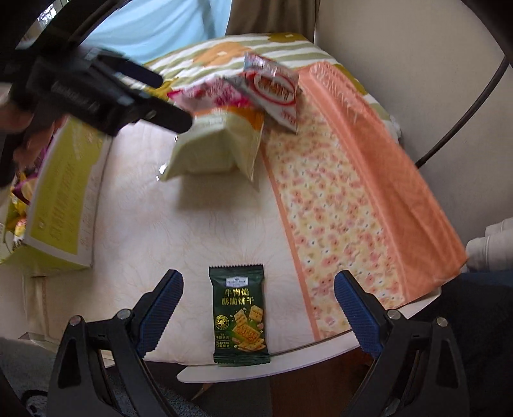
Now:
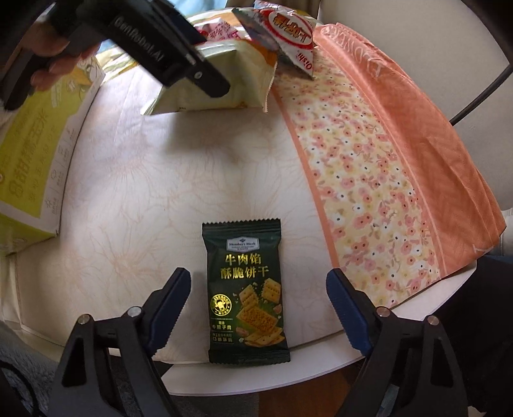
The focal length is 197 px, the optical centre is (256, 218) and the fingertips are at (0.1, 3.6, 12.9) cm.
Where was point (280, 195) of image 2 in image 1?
[264, 245]
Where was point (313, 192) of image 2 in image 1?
[289, 241]
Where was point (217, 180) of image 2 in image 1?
[218, 234]
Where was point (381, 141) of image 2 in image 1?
[353, 188]
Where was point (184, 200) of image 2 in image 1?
[195, 249]
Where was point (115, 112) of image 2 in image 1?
[133, 165]
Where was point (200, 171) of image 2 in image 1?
[205, 227]
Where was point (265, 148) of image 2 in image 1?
[254, 207]
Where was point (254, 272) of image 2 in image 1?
[244, 301]
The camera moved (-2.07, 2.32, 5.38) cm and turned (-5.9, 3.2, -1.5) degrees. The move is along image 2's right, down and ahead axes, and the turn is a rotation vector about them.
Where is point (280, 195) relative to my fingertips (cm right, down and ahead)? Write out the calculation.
Same point in image 1: (264, 245)
Lens distortion: small
Corrected for the turn = (264, 245) rotated by (5.9, -3.2, 1.5) degrees = (253, 225)
Shift in y = 225 - 195 = 30 px
Pixels from centre = 225 - 218 = 7 px
Depth = (focal length * move down - pixels from centre * move ahead) / shift = (197 * 2.32 - 7 * 5.38) / 30 = (457.04 - 37.66) / 30 = 419.38 / 30 = 14.0 cm
Right of the camera = (x - centre x) * depth / focal length = (280 - 256) * 14.0 / 197 = 1.7 cm
Down from the camera = (y - centre y) * depth / focal length = (195 - 218) * 14.0 / 197 = -1.6 cm
Offset = (right, down, depth) - fingertips = (1.7, -1.6, 14.0) - (0.1, 3.6, 12.9) = (1.6, -5.2, 1.1) cm
Would the fingertips close on that exact spot? no
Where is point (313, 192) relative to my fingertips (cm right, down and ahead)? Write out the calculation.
Same point in image 1: (289, 241)
Lens distortion: small
Corrected for the turn = (289, 241) rotated by (5.9, -3.2, 1.5) degrees = (277, 221)
Shift in x = 277 - 313 = -36 px
Pixels from centre = 277 - 256 = 21 px
Depth = (focal length * move right - pixels from centre * move ahead) / shift = (197 * (-2.07) - 21 * 5.38) / (-36) = (-407.79 - 112.98) / (-36) = -520.77 / (-36) = 14.5 cm
Right of the camera = (x - centre x) * depth / focal length = (313 - 256) * 14.5 / 197 = 4.2 cm
Down from the camera = (y - centre y) * depth / focal length = (192 - 218) * 14.5 / 197 = -1.9 cm
Offset = (right, down, depth) - fingertips = (4.2, -1.9, 14.5) - (0.1, 3.6, 12.9) = (4.1, -5.5, 1.6) cm
Would the fingertips close on that exact spot? no
